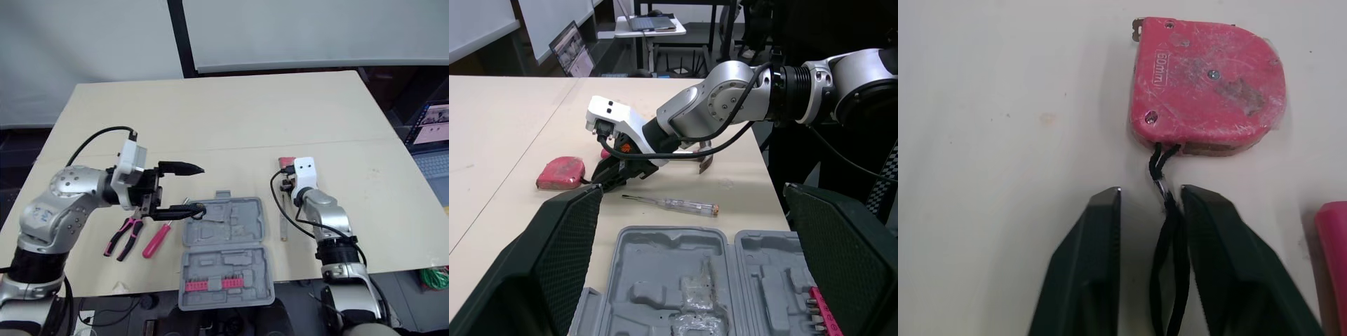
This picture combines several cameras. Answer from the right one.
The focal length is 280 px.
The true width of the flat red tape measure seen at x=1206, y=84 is 0.059 metres.
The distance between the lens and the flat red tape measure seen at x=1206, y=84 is 0.105 metres.
